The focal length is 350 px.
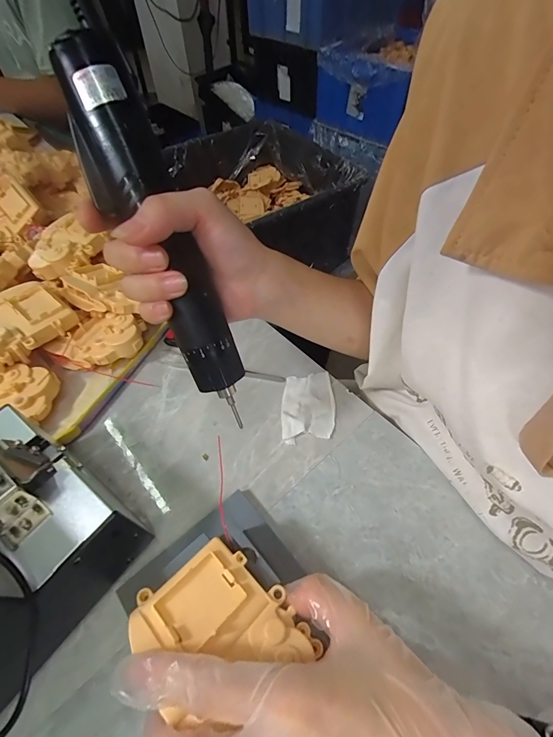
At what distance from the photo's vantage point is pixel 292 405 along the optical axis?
33.7 centimetres

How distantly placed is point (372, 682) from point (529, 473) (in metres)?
0.136

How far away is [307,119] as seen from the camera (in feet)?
4.850

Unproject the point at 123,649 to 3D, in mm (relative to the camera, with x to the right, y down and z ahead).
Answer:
(-103, 189, 234)

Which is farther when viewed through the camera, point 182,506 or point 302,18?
point 302,18

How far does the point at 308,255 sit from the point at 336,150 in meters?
0.896

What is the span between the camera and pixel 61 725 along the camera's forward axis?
0.701 ft

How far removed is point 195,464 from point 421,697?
0.214 meters

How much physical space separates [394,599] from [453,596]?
0.043 m

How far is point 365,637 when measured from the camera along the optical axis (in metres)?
0.168

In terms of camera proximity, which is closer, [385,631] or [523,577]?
[385,631]

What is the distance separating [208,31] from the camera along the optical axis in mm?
2104

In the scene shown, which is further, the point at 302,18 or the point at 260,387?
the point at 302,18

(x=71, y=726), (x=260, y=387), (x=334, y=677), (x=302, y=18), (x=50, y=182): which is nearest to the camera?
(x=334, y=677)

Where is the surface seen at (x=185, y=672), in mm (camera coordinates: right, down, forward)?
(-40, 135, 154)

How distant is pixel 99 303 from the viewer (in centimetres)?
34.7

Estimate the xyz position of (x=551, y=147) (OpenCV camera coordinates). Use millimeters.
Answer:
(116, -93, 147)

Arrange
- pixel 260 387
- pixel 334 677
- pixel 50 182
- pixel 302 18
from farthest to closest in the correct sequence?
pixel 302 18, pixel 50 182, pixel 260 387, pixel 334 677

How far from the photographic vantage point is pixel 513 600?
244mm

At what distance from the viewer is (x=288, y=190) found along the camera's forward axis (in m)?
0.911

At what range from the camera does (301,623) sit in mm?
193

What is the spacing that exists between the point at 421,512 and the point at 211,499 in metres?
0.170

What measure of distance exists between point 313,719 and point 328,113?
1775 mm
